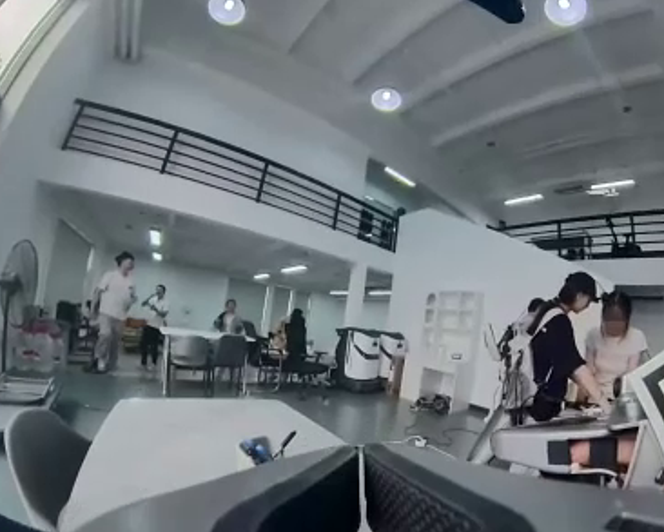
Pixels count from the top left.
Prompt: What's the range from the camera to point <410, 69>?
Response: 4.78 m.

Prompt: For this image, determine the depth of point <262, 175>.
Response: Around 4.46 m.

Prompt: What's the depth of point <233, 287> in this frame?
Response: About 7.23 m from the camera.

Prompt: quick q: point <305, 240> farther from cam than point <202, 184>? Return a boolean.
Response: true

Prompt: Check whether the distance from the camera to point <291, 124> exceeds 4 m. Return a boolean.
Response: true

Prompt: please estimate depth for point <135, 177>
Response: Depth: 3.32 m.

